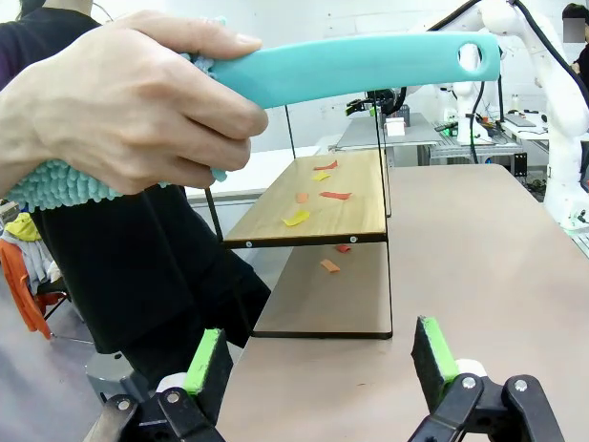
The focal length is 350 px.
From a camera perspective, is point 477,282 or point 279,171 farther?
point 279,171

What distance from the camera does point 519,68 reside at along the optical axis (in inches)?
108.35

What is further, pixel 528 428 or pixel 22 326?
pixel 22 326

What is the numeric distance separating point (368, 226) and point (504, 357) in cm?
24.4

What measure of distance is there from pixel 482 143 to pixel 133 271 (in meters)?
2.082

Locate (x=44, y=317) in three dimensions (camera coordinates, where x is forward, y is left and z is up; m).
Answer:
(1.893, 1.737, -0.655)

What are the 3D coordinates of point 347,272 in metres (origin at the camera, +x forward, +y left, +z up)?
(0.605, -0.093, -0.091)

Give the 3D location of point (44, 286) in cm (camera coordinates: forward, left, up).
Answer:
(181.4, 163.0, -41.7)

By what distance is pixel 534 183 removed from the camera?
10.139 feet

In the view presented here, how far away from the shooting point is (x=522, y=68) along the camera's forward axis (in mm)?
2750

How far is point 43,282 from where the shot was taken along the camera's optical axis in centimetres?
180.5

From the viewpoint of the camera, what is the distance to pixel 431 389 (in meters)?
0.105

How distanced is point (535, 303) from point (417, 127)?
1.949 metres

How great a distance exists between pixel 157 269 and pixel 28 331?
2.340 meters

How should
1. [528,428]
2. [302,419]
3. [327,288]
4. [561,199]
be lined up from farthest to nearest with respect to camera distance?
[561,199] > [327,288] > [302,419] > [528,428]

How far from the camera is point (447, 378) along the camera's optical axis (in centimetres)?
9.4

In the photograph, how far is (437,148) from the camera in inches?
77.51

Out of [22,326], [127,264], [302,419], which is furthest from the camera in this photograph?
[22,326]

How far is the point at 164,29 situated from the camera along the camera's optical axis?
141mm

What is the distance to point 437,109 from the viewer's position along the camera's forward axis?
2997mm

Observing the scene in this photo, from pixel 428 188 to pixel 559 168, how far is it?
16.56 inches

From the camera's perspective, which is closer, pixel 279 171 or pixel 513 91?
pixel 279 171

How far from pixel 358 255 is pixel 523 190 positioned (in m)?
0.539
